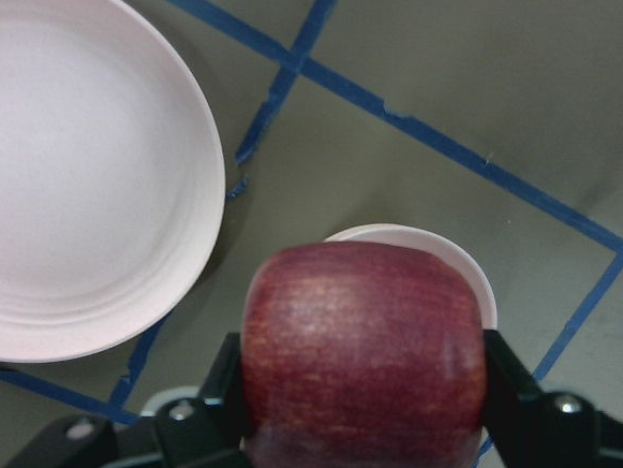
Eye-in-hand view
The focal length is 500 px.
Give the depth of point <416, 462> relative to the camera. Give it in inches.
4.9 in from the camera.
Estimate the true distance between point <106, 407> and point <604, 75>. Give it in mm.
Around 354 mm, point to point.
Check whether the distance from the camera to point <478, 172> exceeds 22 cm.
yes
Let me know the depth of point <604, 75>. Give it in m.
The depth is 0.283 m.
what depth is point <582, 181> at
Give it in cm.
Its depth is about 30.0 cm.
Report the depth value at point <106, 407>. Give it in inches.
Approximately 12.2 in.
